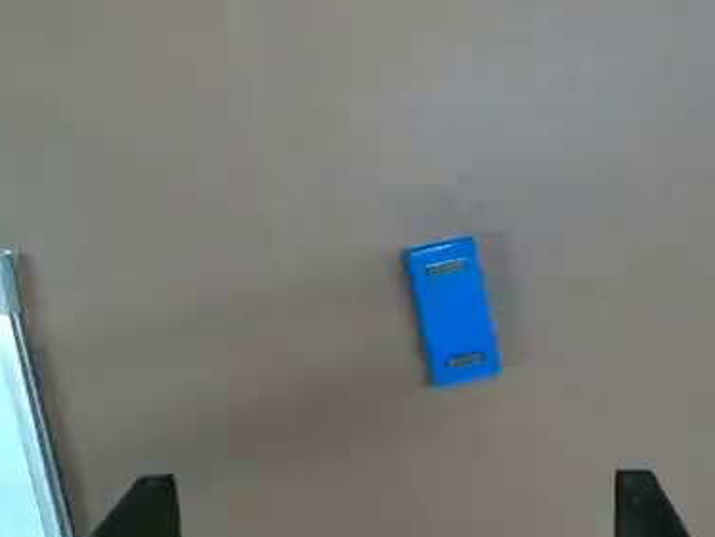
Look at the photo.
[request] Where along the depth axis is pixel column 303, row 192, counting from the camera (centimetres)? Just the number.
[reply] 58.5
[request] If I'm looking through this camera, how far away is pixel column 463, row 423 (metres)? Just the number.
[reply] 0.596
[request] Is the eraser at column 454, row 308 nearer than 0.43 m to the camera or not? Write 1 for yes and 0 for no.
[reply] 0
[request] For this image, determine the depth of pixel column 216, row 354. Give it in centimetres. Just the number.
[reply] 60.7
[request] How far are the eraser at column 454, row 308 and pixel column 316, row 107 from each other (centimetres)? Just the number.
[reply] 18.8
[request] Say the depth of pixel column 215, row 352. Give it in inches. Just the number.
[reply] 23.9
